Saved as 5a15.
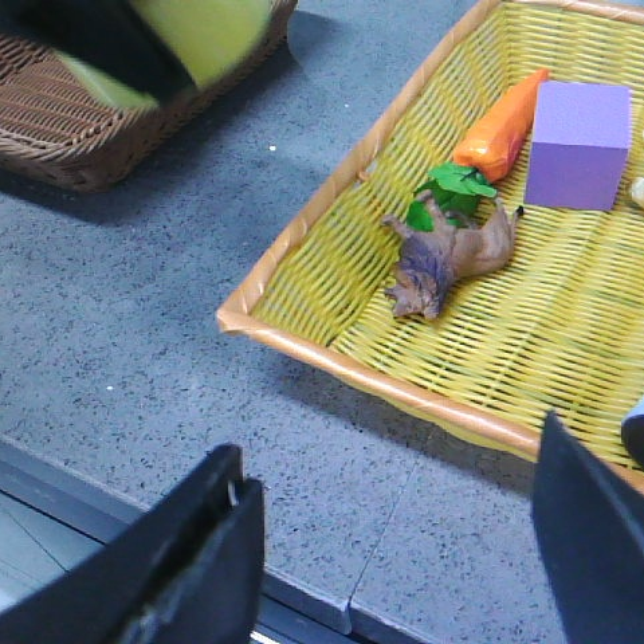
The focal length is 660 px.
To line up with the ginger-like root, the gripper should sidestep right.
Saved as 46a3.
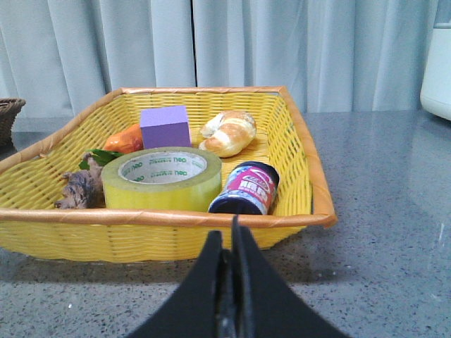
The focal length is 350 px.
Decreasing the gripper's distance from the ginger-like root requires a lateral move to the left.
